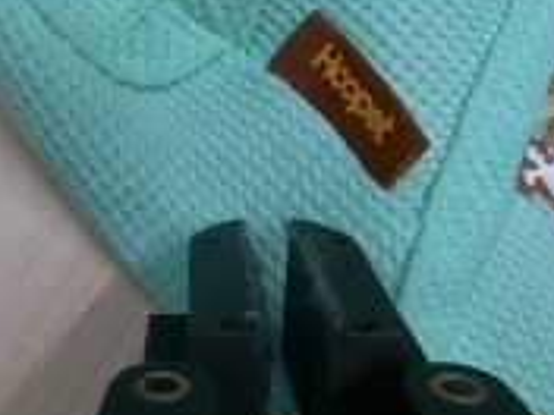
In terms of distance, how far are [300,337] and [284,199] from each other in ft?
0.074

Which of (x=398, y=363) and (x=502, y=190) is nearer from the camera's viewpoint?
(x=398, y=363)

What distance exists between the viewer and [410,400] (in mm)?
69

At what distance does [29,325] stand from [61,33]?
0.153 ft

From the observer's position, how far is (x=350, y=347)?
74 mm

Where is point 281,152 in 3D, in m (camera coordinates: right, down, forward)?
(0.000, -0.008, 0.101)

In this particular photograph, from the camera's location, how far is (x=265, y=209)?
0.099m

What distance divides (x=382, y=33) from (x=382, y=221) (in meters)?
0.029

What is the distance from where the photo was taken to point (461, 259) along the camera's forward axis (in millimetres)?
102

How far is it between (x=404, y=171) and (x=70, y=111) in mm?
49

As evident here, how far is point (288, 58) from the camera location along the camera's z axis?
0.345ft

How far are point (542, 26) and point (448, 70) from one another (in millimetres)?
22

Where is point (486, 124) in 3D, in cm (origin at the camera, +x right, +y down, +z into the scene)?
(3.1, -1.2, 10.7)

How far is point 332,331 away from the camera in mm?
76

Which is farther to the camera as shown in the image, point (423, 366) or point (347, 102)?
point (347, 102)

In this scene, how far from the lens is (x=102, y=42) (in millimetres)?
101

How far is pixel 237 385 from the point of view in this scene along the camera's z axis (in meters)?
0.074

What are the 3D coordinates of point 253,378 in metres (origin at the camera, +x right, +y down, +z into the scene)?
(-0.003, 0.019, 0.074)

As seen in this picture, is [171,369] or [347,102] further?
[347,102]

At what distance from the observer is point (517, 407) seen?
6.9 cm
